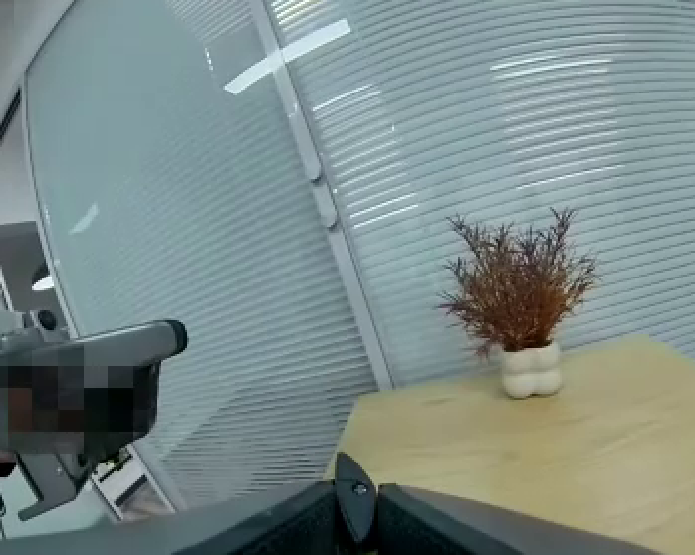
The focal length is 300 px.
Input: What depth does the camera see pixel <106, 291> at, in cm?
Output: About 85.0 cm.
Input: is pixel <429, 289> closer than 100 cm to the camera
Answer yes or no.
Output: Yes.
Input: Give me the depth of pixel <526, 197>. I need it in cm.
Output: About 51.5 cm.
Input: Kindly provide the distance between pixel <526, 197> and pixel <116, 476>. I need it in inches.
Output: About 105.4 in.
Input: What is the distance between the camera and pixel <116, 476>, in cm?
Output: About 151.7 cm.
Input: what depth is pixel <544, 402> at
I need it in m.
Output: About 0.373 m.
